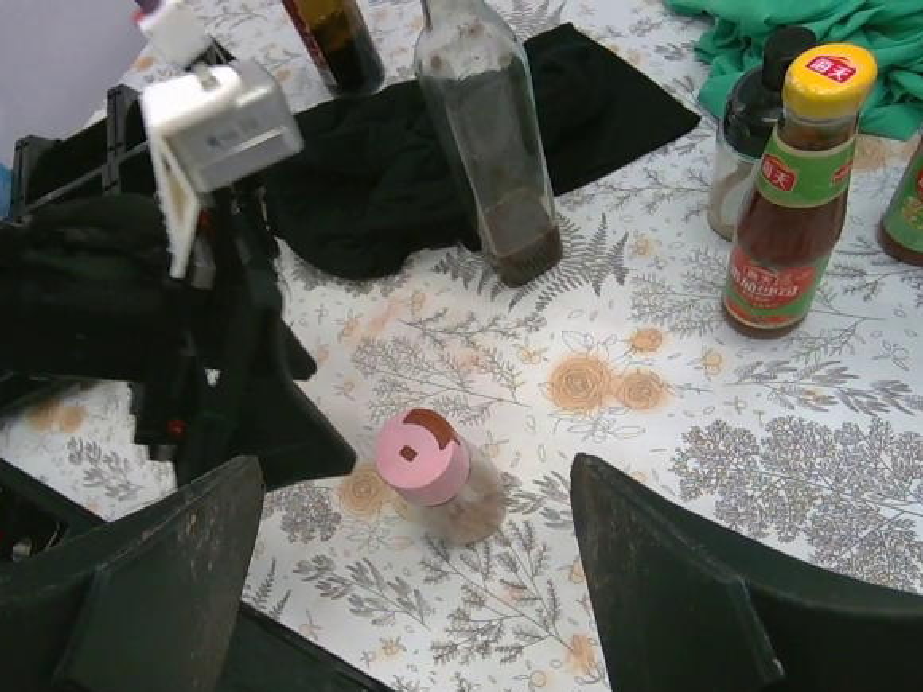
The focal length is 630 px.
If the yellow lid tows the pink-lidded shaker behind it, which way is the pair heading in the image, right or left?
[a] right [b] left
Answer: [a]
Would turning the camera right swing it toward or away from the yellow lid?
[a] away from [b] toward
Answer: [b]
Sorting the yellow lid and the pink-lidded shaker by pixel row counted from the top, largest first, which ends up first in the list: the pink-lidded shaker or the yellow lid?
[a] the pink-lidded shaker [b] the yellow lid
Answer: [a]
